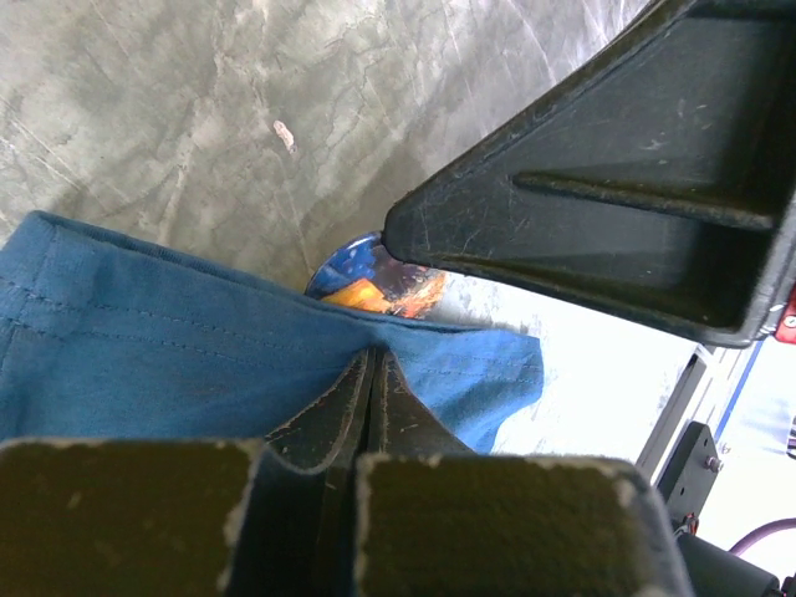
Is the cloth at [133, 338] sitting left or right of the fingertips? That's left.
